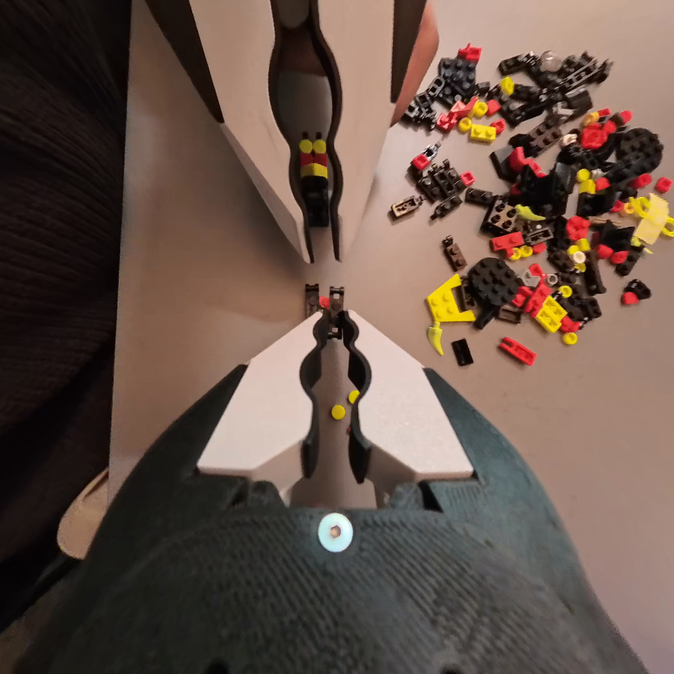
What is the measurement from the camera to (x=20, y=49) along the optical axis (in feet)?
0.353

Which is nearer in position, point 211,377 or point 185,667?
point 185,667

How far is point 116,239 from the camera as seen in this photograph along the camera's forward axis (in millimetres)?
157

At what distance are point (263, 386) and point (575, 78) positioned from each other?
287 millimetres

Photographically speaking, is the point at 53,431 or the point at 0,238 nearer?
the point at 0,238

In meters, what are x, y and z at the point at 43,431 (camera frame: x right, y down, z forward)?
(-0.155, 0.050, 0.149)

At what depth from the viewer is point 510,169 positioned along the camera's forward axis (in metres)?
0.185

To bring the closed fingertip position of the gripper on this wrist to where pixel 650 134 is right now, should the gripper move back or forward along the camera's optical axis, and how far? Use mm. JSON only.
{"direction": "forward", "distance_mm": 42}

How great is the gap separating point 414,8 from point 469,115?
0.116 metres

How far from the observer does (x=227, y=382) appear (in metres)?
0.087

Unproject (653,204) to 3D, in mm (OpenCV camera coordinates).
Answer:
(216, -91, 193)

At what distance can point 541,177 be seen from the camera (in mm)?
180

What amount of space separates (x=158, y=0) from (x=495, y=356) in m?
0.214

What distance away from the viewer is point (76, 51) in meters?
0.127

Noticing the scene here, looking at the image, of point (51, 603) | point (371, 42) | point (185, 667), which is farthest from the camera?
point (51, 603)

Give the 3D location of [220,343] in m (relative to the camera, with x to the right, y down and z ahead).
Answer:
(-0.068, 0.004, 0.164)

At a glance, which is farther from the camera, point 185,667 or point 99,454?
point 99,454

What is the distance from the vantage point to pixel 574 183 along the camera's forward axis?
0.616 feet

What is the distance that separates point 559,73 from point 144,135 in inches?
10.80

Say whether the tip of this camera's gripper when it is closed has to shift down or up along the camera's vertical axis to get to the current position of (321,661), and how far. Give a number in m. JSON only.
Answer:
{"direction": "down", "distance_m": 0.057}

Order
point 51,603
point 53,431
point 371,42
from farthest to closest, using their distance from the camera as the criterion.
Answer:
1. point 51,603
2. point 53,431
3. point 371,42

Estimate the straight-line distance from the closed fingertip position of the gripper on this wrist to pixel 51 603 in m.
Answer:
1.194

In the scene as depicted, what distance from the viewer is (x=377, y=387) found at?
86 mm

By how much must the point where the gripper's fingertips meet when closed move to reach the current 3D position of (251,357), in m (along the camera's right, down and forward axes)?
(-0.050, 0.026, 0.013)

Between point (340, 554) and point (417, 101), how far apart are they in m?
0.232

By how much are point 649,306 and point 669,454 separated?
0.099 m

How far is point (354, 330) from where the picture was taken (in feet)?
0.384
